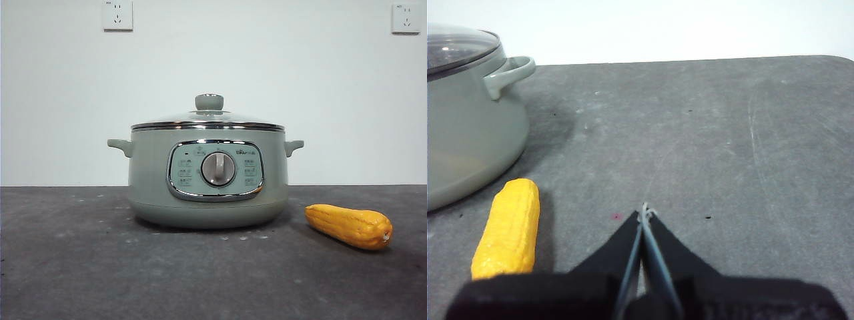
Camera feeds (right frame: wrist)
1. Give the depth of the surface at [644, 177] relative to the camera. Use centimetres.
around 34.5 centimetres
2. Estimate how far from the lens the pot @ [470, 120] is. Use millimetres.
around 285 millimetres
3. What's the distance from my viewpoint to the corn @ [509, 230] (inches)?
around 9.3 inches
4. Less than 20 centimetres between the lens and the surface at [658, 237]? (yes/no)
yes
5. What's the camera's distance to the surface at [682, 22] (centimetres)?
around 67.4 centimetres
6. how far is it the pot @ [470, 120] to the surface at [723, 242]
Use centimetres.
around 25.8 centimetres
